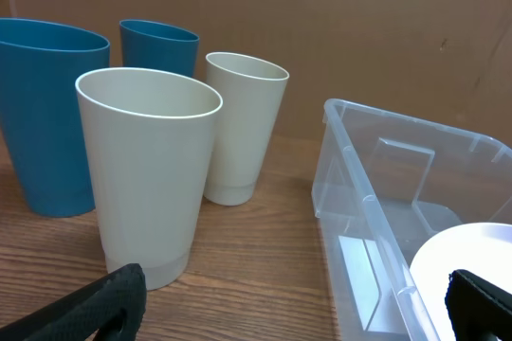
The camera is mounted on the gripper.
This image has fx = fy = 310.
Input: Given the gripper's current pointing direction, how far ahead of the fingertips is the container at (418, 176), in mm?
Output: 337mm.
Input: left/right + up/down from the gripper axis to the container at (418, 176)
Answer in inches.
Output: Right by 7.0in, down by 5.4in.
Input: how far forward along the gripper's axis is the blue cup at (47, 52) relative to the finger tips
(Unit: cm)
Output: 16.5cm.
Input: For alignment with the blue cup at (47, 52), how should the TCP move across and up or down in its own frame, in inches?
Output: Left by 7.2in, up by 2.1in.
